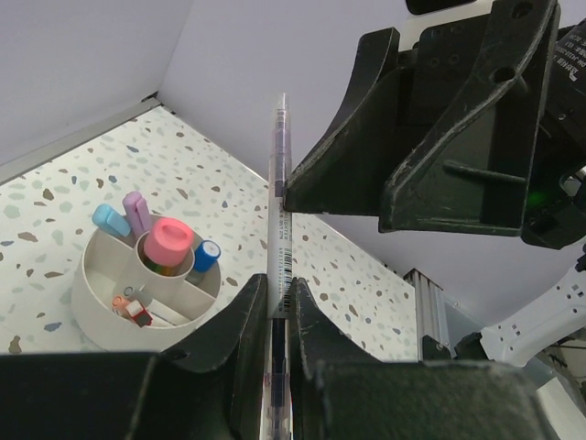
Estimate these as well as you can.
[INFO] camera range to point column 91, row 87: 56 cm
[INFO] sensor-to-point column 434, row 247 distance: 86 cm
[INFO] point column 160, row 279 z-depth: 36 cm
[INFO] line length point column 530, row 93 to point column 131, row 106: 73 cm
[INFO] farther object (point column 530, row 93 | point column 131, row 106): point column 131, row 106
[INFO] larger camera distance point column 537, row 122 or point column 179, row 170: point column 179, row 170
